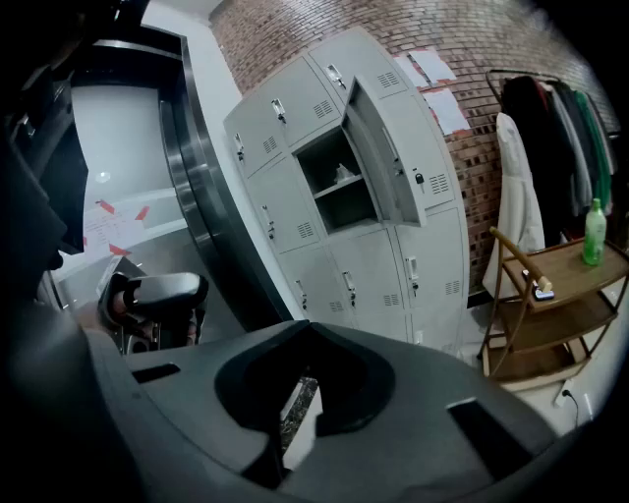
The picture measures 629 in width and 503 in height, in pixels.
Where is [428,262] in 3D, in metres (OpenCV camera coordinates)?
(0.491, 0.053, 0.532)

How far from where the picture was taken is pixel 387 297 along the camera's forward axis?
2.170 ft

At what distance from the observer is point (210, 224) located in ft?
2.364

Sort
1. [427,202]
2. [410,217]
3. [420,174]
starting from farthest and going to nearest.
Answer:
[427,202], [410,217], [420,174]

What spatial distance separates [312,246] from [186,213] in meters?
0.714

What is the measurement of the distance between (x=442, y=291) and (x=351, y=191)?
781 mm

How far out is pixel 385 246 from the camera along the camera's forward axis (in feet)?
1.927

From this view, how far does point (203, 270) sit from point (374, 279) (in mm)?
880

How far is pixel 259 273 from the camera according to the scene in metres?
0.728

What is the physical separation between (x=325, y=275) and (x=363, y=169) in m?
0.520

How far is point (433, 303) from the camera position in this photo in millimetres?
573

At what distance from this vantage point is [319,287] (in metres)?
0.799

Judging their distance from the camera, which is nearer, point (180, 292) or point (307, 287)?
point (180, 292)

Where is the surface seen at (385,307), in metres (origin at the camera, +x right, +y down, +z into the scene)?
(0.373, 0.296, 0.686)

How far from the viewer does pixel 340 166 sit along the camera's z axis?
63.3 cm

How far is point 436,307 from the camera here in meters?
0.572

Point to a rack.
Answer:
[531,148]

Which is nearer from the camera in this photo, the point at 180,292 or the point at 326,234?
the point at 180,292
